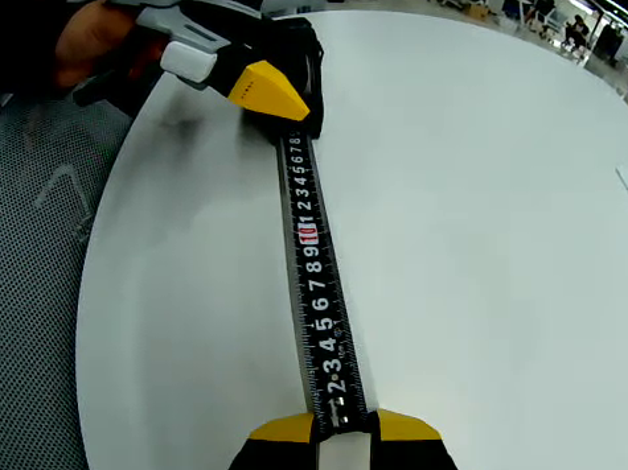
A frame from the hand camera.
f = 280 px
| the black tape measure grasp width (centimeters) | 2.3 |
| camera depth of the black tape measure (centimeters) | 12.2 |
